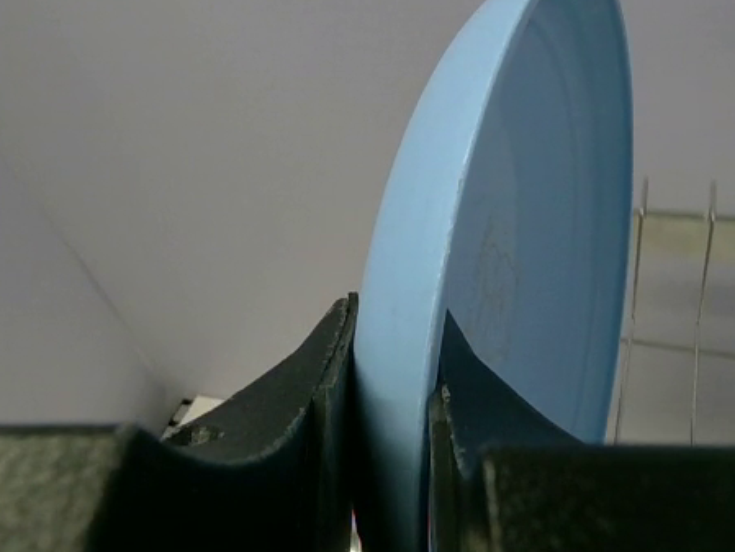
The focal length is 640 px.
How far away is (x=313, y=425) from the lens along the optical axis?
0.277 ft

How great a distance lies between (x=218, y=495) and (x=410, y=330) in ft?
0.197

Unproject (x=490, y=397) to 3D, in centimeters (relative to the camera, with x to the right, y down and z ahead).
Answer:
(1.7, 1.7, 9.0)

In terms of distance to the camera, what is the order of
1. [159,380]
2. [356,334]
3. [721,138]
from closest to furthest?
[356,334] < [721,138] < [159,380]

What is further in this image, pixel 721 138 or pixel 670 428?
pixel 670 428

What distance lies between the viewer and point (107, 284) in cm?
67.3

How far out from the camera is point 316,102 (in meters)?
0.416

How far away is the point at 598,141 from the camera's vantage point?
225 millimetres

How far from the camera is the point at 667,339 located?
46.4 centimetres

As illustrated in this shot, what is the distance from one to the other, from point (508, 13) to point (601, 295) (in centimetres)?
15.6

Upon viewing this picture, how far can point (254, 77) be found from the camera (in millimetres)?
420

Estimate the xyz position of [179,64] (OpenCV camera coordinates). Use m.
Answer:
(-0.126, -0.142, 0.434)

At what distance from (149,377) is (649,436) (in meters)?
0.548

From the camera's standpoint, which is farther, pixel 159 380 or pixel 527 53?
pixel 159 380

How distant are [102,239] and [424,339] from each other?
575 millimetres

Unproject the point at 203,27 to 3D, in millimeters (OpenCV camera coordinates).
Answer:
(-104, -158, 407)

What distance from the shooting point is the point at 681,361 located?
0.472 m

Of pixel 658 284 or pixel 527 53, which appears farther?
pixel 658 284

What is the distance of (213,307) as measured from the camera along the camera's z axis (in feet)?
2.076

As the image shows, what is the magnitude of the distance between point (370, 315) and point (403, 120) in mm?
309

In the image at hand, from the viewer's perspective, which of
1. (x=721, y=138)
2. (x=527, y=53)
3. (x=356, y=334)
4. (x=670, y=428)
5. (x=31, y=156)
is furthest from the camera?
(x=31, y=156)

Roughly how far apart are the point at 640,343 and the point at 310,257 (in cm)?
26.8

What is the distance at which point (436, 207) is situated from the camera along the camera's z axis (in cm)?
10.8
